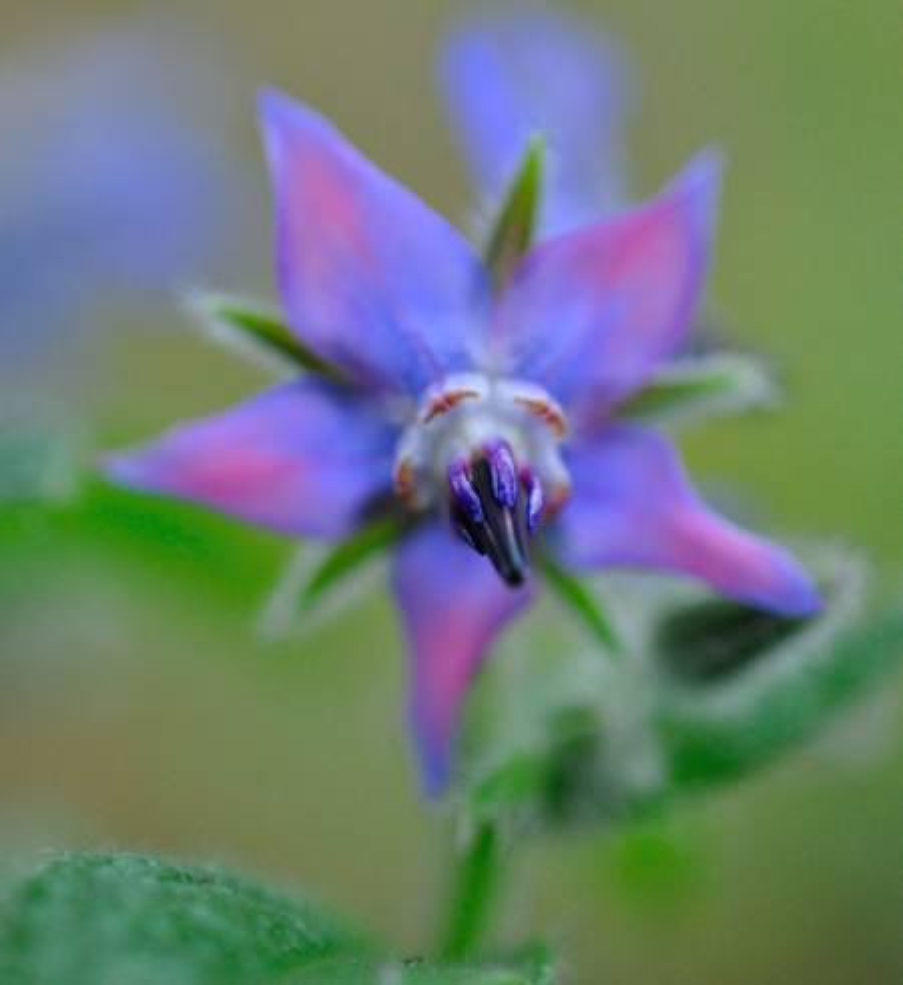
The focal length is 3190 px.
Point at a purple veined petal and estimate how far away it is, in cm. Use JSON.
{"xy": [366, 257], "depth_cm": 10.7}
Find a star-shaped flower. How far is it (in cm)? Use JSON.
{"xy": [470, 406], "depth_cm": 10.9}
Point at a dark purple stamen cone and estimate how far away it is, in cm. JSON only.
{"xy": [492, 516], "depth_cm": 10.4}
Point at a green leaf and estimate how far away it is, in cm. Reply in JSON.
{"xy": [257, 334], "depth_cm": 11.0}
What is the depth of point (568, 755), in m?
0.124
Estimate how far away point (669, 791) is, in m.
0.125
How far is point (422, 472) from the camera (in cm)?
11.0
